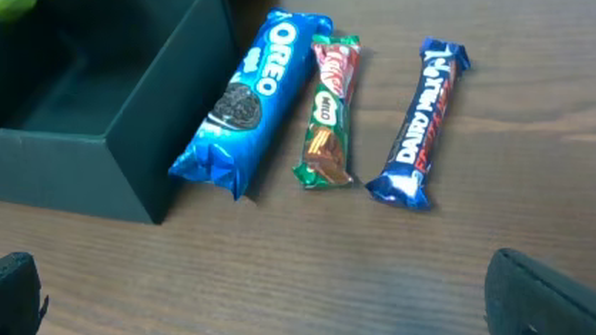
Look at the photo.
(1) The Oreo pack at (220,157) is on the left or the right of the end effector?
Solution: Left.
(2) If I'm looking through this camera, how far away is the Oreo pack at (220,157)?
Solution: 273 millimeters.
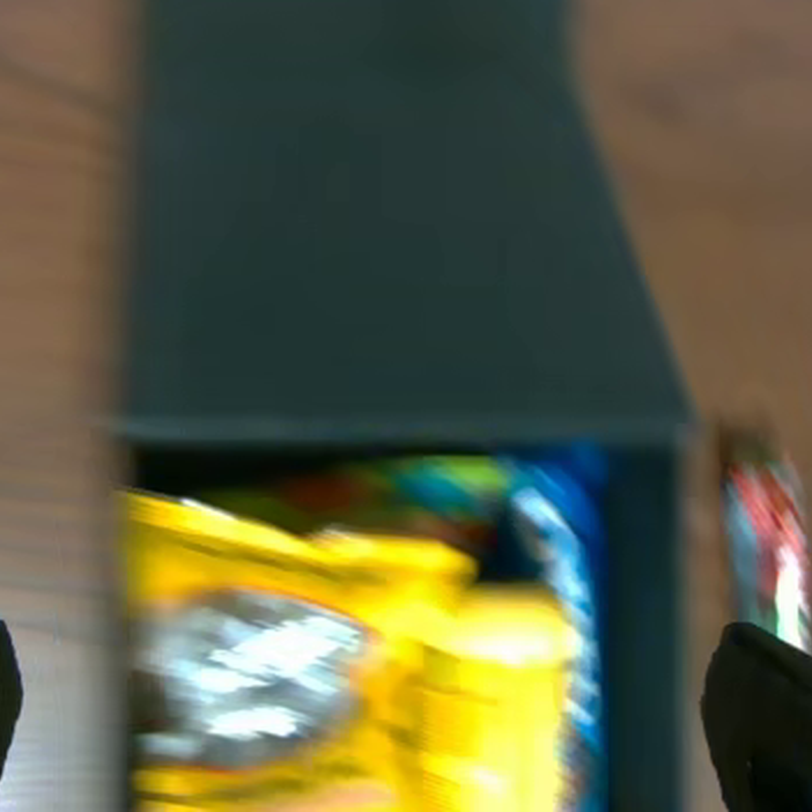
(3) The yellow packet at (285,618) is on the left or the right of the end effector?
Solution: Left.
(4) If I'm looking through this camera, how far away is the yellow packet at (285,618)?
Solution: 244 millimeters.
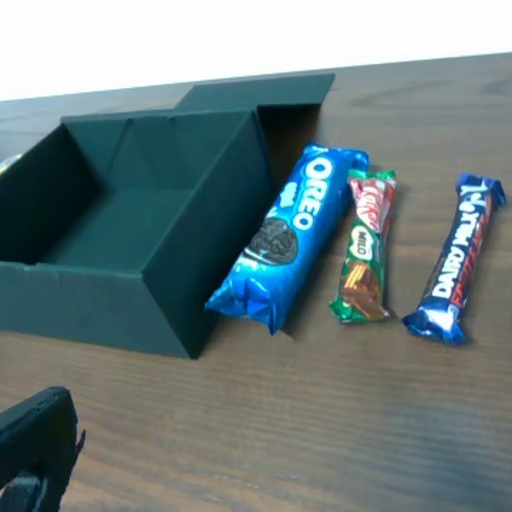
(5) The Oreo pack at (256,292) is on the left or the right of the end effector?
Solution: Left.
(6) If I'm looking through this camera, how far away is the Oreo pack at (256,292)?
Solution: 273 millimeters.
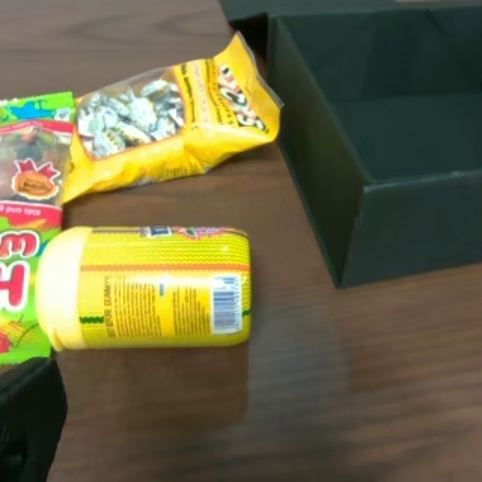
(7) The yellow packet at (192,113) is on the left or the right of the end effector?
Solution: Left.
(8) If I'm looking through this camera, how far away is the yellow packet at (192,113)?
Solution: 323 millimeters.
